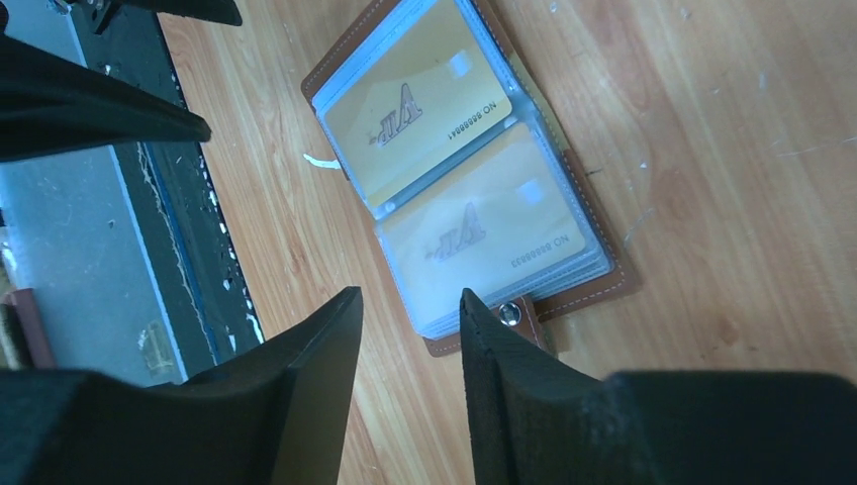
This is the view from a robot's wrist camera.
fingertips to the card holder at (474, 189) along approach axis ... 2.0 in.
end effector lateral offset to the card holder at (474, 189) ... 1.0 in right.
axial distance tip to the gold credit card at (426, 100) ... 3.2 in.
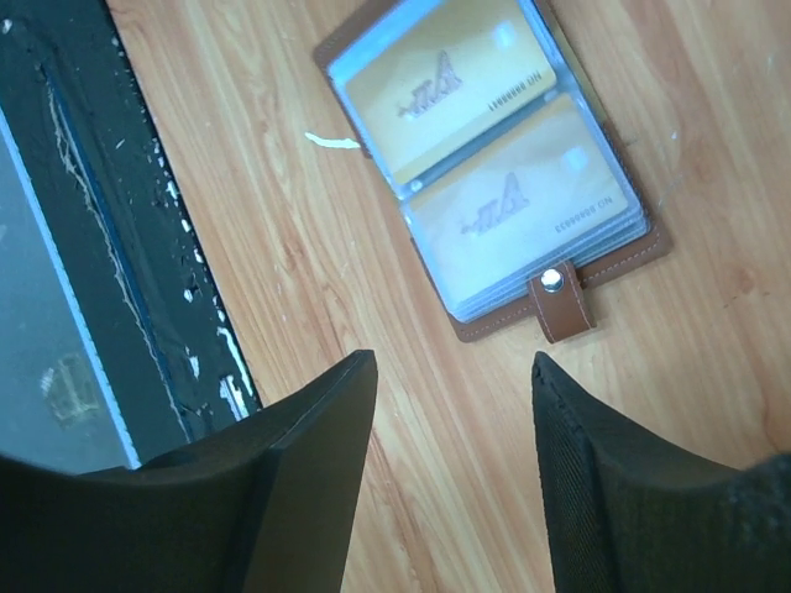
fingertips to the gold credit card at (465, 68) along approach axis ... 5.3 in.
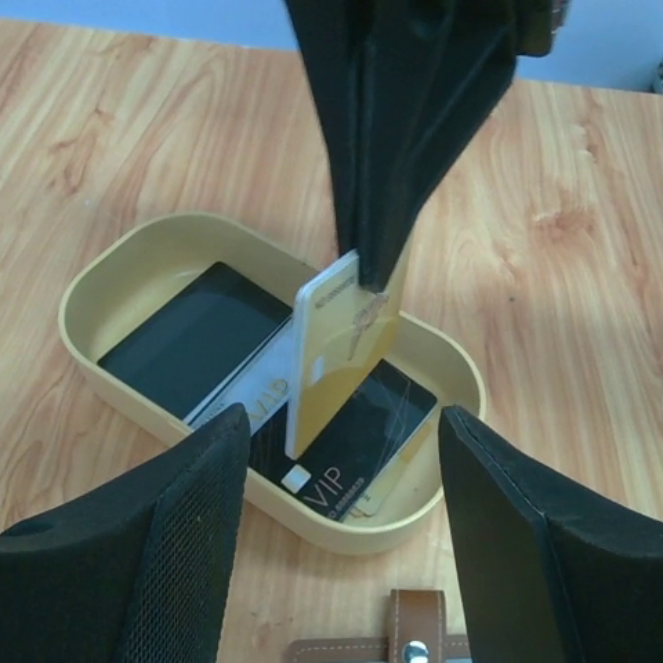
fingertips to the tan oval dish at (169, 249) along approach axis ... 5.9 in.
